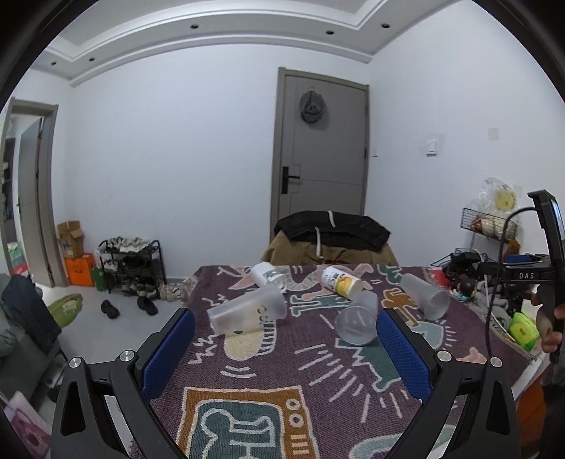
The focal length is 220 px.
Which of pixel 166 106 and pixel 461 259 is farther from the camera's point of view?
pixel 166 106

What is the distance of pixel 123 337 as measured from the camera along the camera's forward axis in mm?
1162

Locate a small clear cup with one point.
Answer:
(268,275)

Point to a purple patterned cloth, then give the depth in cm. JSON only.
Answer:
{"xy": [318, 381], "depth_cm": 30.3}

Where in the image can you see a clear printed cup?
(247, 312)

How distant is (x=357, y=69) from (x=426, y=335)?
7.475 feet

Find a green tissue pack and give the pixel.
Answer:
(524, 329)

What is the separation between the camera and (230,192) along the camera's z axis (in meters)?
1.757

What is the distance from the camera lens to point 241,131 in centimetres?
161.3

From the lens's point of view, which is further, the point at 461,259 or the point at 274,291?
the point at 461,259

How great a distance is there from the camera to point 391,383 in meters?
0.282

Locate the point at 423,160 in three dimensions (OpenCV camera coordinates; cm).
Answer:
(89.7, -54.7, 112.0)

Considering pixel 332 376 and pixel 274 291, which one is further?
pixel 274 291

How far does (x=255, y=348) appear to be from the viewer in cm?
37.6

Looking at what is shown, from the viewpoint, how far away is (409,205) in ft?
4.336

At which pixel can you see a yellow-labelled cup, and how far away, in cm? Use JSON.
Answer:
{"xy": [340, 280], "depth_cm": 56.0}

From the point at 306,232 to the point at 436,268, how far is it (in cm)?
61.2

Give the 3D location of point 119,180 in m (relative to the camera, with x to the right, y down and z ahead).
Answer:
(-1.532, -0.603, 1.527)

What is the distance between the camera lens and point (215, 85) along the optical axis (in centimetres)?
143.6

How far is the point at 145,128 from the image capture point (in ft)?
4.714

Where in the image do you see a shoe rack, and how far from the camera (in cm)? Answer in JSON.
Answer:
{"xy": [132, 264], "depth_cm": 159.2}

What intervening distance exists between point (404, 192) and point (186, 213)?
1.756 meters

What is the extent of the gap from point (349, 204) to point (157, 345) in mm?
2034
